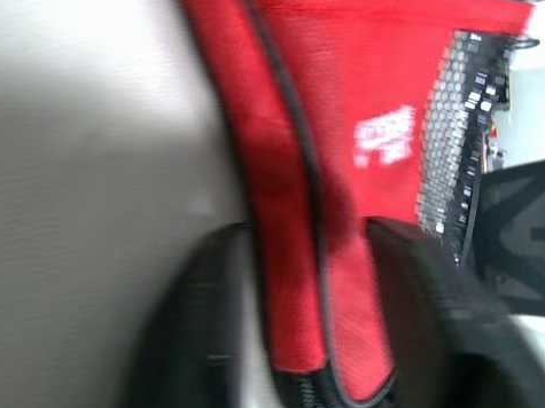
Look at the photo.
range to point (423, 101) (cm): 15
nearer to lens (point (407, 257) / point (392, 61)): point (407, 257)
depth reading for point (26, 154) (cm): 7
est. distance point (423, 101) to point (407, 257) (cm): 8
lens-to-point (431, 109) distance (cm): 17
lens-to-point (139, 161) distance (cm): 9
